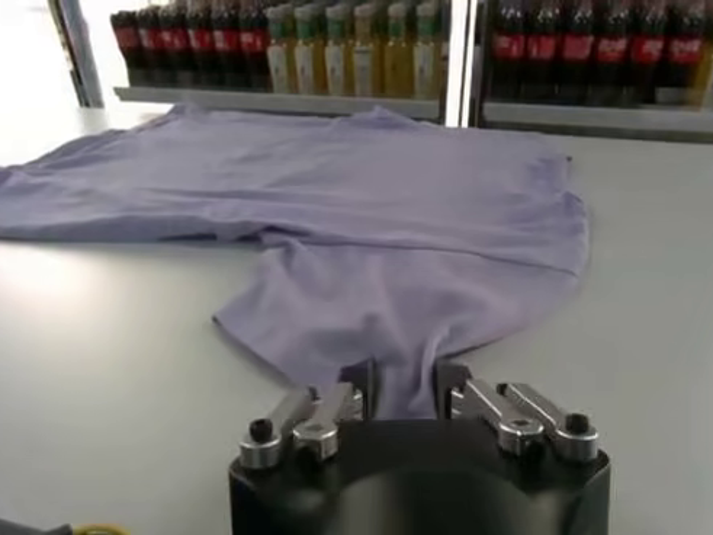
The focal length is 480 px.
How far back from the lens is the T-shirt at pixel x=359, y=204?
Somewhere near 16.9 inches.
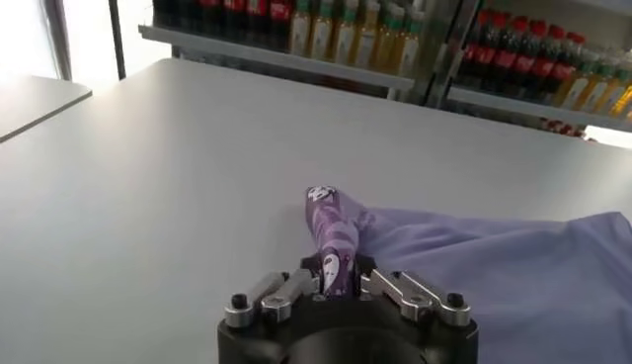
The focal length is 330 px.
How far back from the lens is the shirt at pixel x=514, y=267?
Somewhere near 10.7 inches.
